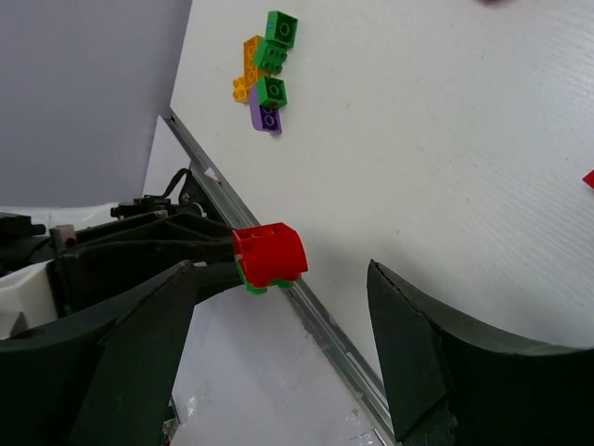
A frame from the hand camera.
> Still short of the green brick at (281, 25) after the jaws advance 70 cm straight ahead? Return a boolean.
False
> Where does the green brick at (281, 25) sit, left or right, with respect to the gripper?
left
